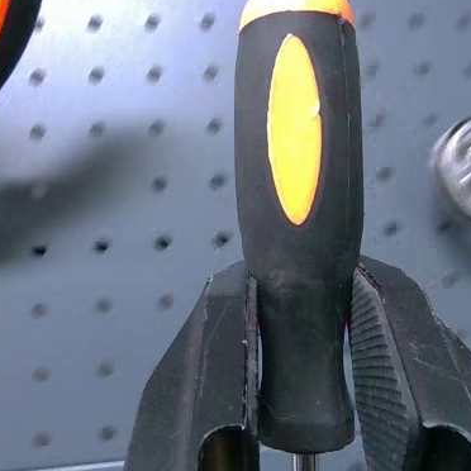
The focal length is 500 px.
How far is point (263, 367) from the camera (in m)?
0.090
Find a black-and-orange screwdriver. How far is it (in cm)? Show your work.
Pixel: (295, 190)
Edge pixels: (245, 254), (359, 251)
Size in pixels = √((359 - 245)² + (254 - 251)²) = 114 px
Physical size ≈ 2.0 cm
Distance = focal length × physical size / size in pixels = 500 × 2.0 / 114 = 8.8 cm
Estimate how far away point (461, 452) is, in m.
0.058
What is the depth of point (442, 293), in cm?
22.1
